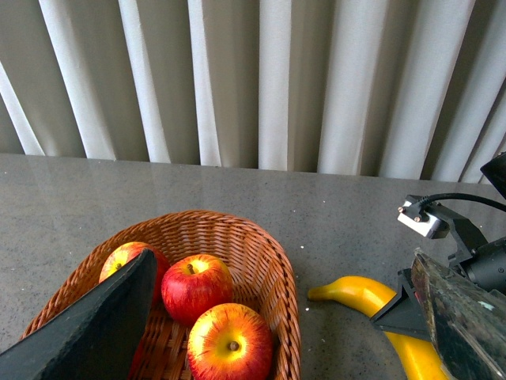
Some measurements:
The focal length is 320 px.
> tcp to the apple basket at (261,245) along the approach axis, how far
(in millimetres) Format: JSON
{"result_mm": 223}
